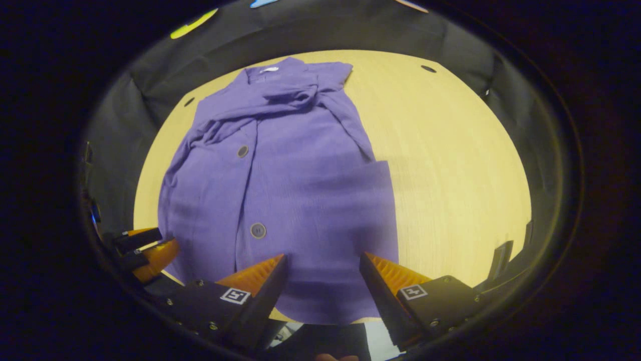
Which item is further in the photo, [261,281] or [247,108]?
[247,108]

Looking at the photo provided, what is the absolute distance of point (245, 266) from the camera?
15.9 cm

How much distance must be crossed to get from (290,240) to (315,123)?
0.18m

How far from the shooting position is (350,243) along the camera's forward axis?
16.0 cm

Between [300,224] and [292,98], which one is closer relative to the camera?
[300,224]

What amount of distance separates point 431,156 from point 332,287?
0.780ft

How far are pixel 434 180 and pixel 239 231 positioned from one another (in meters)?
0.27

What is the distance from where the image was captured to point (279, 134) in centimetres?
22.6

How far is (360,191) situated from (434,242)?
12.8cm

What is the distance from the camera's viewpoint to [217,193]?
19.4 cm

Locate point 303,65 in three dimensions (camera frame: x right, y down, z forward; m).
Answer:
(-0.046, -0.350, 0.309)

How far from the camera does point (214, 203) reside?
189 mm

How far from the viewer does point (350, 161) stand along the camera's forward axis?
7.56 inches

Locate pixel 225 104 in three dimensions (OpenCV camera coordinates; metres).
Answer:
(-0.214, -0.202, 0.269)

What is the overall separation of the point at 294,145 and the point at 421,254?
23.4cm

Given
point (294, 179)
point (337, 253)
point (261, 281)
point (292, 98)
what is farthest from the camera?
point (292, 98)

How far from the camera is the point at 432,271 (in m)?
0.14

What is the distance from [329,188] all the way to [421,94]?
1.039ft

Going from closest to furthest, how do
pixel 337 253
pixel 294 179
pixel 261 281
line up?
1. pixel 261 281
2. pixel 337 253
3. pixel 294 179

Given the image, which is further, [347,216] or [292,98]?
[292,98]

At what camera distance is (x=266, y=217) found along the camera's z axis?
0.594 ft

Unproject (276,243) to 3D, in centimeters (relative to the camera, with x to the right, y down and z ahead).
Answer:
(-5.1, 7.6, 16.7)

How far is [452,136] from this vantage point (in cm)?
20.2
